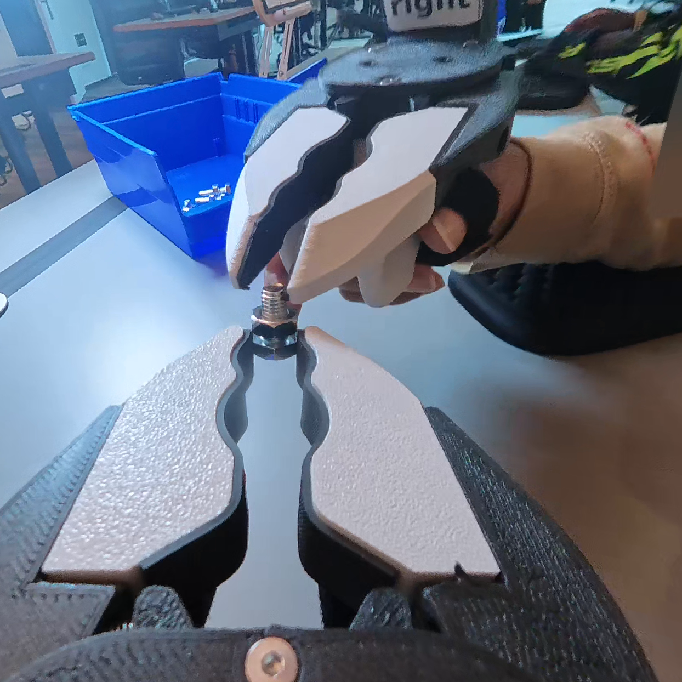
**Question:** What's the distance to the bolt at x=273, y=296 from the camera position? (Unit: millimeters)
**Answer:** Approx. 123 mm

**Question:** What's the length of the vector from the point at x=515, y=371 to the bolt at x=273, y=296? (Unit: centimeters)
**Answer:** Approx. 21.4 cm

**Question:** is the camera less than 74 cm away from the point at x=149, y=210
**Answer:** Yes

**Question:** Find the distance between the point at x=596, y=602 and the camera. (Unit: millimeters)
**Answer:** Approx. 64 mm

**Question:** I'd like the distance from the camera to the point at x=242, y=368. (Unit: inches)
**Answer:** Approx. 4.6 in

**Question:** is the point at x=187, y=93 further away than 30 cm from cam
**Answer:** Yes

